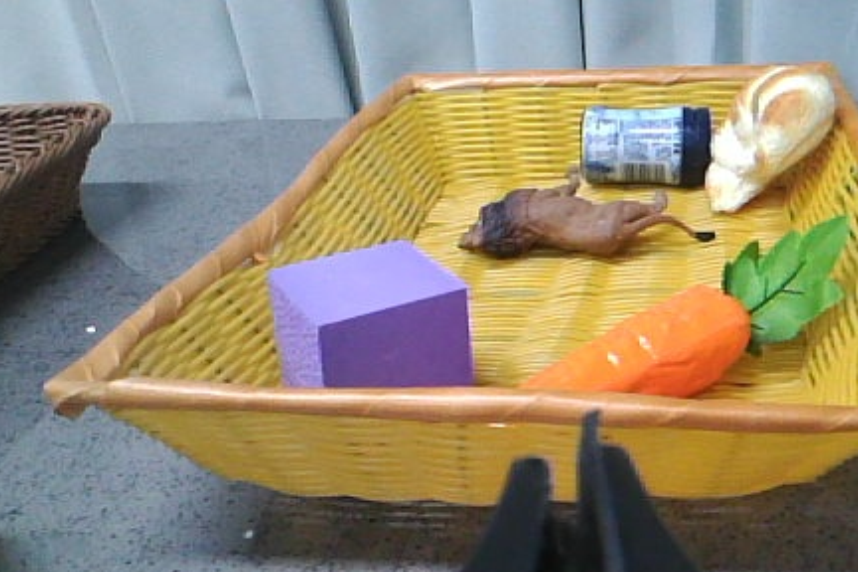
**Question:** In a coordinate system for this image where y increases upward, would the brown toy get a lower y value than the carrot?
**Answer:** no

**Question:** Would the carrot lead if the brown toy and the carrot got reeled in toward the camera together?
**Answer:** yes

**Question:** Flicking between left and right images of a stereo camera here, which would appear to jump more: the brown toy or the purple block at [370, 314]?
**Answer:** the purple block

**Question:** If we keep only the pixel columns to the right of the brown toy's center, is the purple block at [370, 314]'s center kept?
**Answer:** no

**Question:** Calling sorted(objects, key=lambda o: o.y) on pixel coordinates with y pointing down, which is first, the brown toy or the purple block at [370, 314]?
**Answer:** the brown toy

